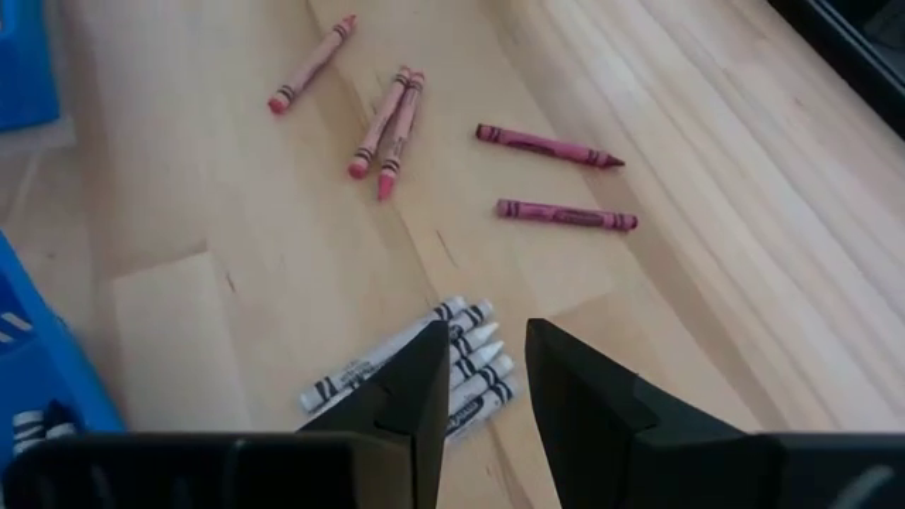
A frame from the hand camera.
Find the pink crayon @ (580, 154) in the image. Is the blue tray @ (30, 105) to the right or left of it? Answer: left
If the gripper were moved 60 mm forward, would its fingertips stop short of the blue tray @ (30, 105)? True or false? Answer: true
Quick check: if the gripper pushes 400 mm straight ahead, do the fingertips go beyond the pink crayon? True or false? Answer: true
